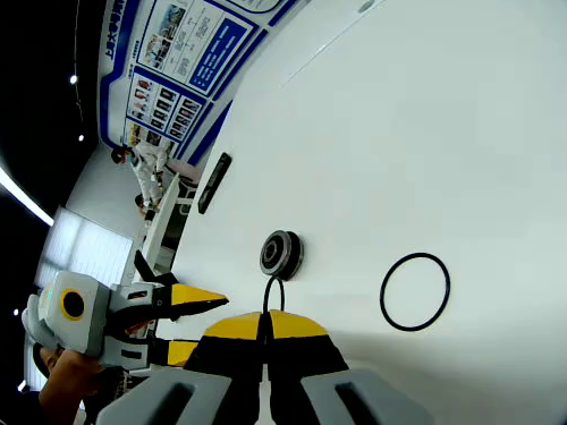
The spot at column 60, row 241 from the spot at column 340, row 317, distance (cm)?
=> 446.1 centimetres
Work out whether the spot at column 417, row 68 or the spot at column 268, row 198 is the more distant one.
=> The spot at column 268, row 198 sits farther back.
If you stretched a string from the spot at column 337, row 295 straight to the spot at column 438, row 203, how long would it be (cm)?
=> I'd say 9.0 centimetres.
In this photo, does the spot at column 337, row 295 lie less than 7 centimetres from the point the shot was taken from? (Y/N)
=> N
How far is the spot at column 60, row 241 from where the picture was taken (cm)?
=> I'd say 264.5 centimetres.
